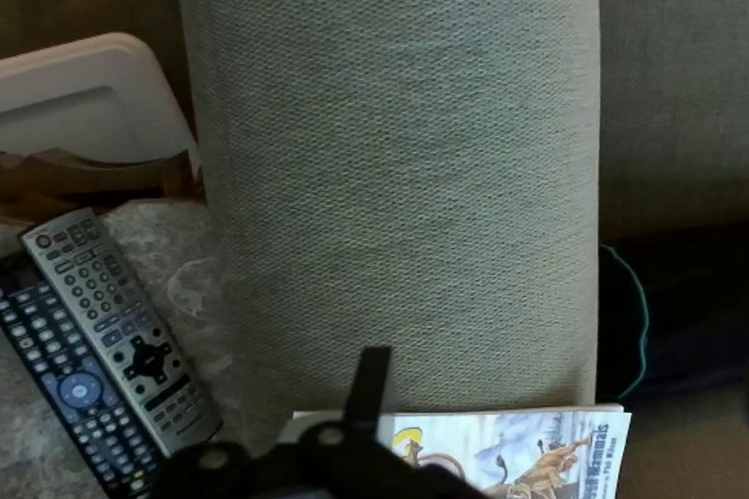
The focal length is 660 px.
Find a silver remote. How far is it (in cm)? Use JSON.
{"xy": [73, 249], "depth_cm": 43.5}
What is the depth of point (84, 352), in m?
0.45
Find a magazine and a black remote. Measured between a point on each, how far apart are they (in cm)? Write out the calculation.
Magazine: at (536, 456), depth ≈ 44.8 cm
Black remote: at (117, 447), depth ≈ 47.1 cm
Offset in the image plane ≈ 29.7 cm
Depth offset = 47.1 - 44.8 = 2.3 cm
Distance = sqrt(offset in the image plane^2 + depth offset^2) = sqrt(29.7^2 + 2.3^2) = 29.8 cm
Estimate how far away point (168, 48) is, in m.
0.92
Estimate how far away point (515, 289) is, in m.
0.42
